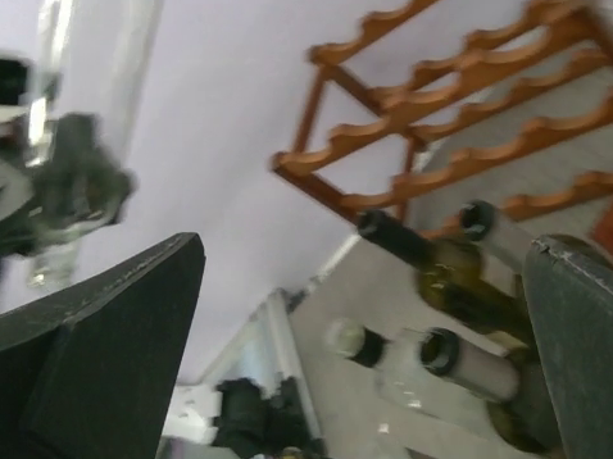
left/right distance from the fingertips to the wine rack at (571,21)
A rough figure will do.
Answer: 17 centimeters to the right
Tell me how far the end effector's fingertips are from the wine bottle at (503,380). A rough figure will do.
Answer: about 26 centimeters
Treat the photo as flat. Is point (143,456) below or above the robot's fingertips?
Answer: below
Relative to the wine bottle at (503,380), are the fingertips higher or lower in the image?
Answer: higher
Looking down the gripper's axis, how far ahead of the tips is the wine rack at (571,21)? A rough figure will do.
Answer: about 31 centimeters
